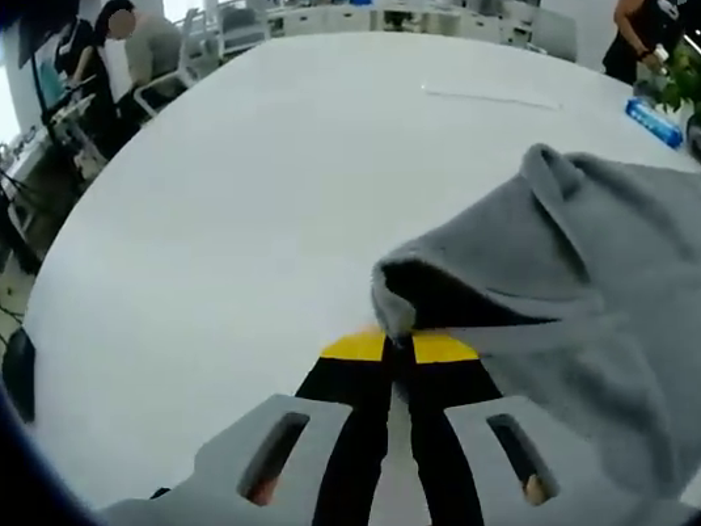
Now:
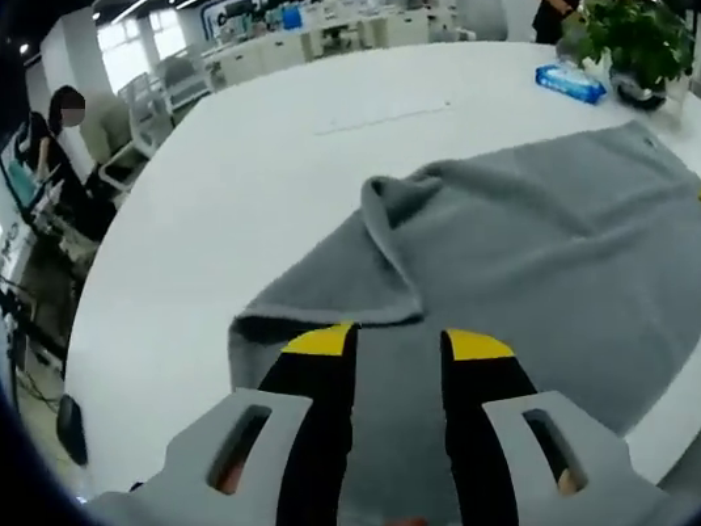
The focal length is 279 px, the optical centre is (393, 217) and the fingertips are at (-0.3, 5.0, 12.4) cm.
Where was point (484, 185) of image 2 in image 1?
[625, 191]
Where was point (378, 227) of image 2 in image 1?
[550, 198]
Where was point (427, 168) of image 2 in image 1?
[574, 157]
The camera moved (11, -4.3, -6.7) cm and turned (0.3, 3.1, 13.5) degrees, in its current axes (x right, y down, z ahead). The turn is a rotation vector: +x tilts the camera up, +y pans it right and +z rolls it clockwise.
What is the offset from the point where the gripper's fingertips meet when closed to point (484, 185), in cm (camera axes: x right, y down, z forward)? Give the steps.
In image 1: (625, 191)
Lens distortion: too large to triangulate
Depth ≈ 28.9 cm
Right of the camera ≈ 9.8 cm
Down from the camera ≈ -3.5 cm
Offset = (right, down, depth) - fingertips = (9.8, -3.5, 28.9) - (-0.3, 5.0, 12.4) = (10.1, -8.5, 16.5) cm
Between the fingers? no
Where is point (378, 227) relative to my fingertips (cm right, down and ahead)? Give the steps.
In image 1: (550, 198)
Lens distortion: too large to triangulate
Depth ≈ 23.5 cm
Right of the camera = (x - centre x) · depth / focal length = (378 - 393) · 23.5 / 279 = -1.3 cm
Down from the camera = (y - centre y) · depth / focal length = (227 - 217) · 23.5 / 279 = 0.8 cm
Offset = (right, down, depth) - fingertips = (-1.3, 0.8, 23.5) - (-0.3, 5.0, 12.4) = (-1.0, -4.2, 11.1) cm
Between the fingers? no
